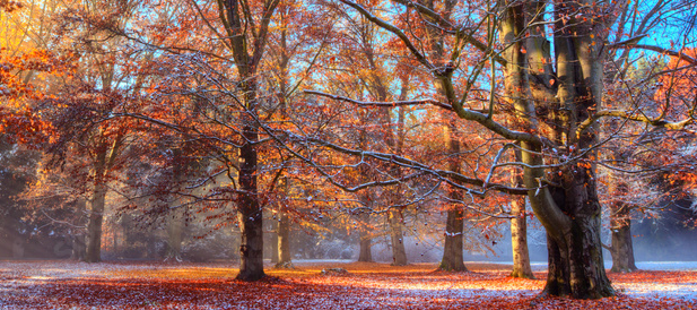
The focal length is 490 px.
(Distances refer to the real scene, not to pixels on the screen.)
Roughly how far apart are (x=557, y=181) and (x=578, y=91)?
1.52 m

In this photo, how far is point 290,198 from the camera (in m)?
12.1

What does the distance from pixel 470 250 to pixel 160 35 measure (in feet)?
64.1

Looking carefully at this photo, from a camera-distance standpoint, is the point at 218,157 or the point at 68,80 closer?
the point at 218,157

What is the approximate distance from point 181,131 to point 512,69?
614 centimetres

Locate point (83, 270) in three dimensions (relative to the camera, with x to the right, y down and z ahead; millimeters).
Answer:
(-9328, 4059, 16261)

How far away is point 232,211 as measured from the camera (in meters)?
13.2

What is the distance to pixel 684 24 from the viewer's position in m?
6.42

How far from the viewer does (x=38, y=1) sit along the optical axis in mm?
20716

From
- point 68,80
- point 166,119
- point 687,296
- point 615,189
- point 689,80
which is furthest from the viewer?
point 68,80

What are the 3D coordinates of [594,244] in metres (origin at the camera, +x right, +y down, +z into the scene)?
(3.92, 1.47, 8.30)

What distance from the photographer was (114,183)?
22.6 metres

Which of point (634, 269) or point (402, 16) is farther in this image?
point (634, 269)

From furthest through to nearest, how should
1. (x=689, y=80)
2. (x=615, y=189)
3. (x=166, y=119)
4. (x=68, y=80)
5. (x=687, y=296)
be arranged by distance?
(x=68, y=80)
(x=615, y=189)
(x=166, y=119)
(x=687, y=296)
(x=689, y=80)

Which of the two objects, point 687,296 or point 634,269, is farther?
point 634,269

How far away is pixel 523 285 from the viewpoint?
12.4 meters

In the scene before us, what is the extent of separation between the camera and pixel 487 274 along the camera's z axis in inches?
681

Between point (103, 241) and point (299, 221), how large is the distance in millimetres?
30359

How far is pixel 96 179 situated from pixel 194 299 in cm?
617

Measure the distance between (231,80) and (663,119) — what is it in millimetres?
6833

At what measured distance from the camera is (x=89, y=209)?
908 inches

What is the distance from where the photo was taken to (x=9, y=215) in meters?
26.1

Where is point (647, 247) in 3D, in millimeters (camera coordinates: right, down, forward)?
(22401, 7083, 39375)
